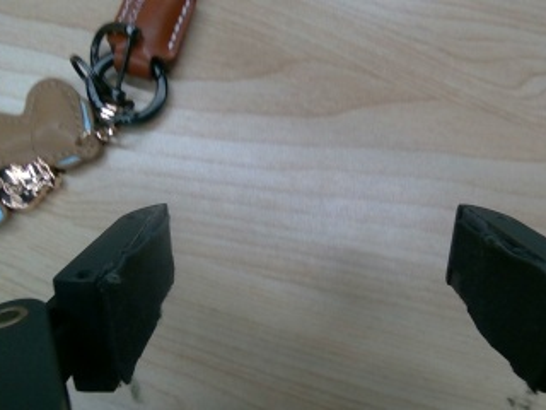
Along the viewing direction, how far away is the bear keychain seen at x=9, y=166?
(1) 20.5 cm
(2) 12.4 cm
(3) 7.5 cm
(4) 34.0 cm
(2) 12.4 cm
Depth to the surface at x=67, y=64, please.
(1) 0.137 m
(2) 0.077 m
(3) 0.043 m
(1) 0.137 m
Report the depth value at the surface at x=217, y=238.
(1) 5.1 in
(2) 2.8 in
(1) 5.1 in
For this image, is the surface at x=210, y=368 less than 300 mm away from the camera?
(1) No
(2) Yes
(2) Yes
